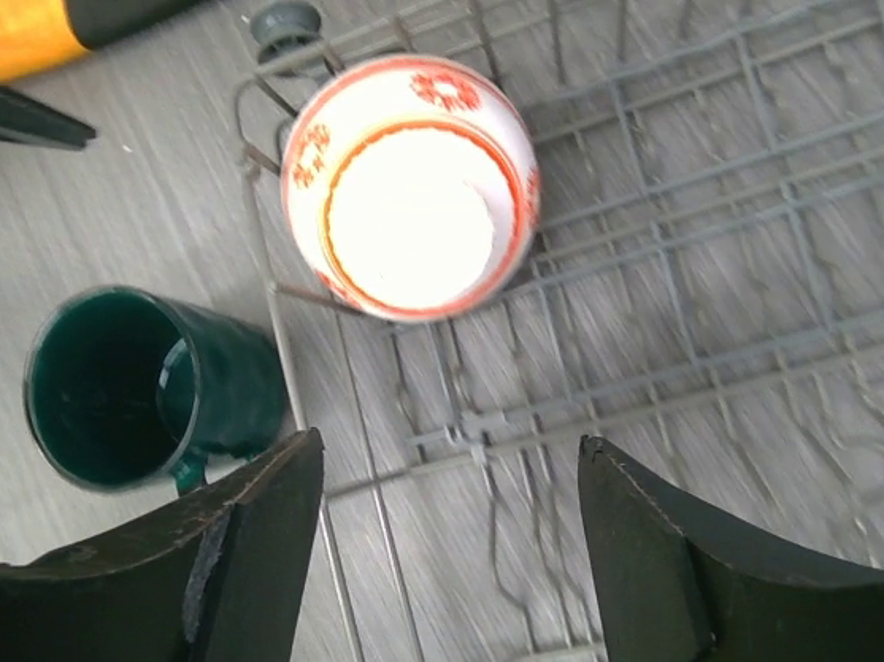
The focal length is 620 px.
- If the mug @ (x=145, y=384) is the target, which direction of camera turn would correct the aim, left or right?
- Left
- If the hand sits mid-frame, which side of it, right or left, has more room to spare because of the mug?
- Right
